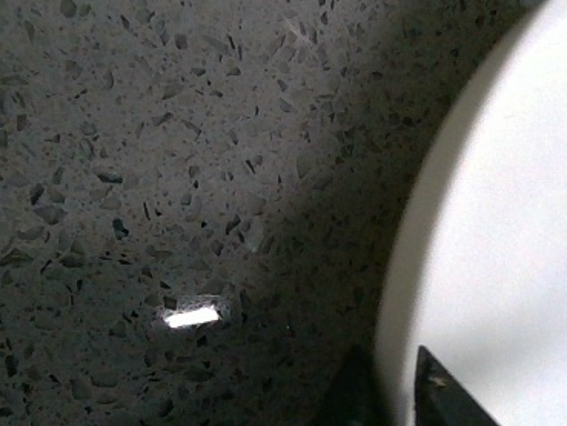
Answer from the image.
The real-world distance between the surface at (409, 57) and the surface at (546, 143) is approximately 33 millimeters.
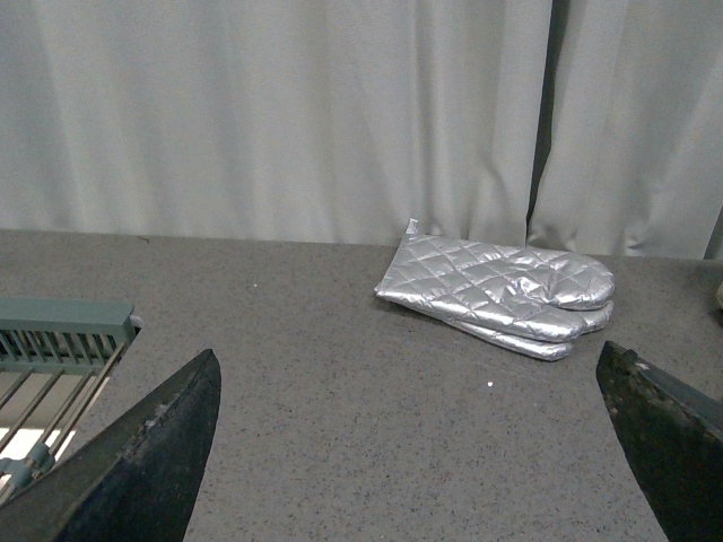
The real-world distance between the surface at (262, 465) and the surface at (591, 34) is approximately 548 millimeters.
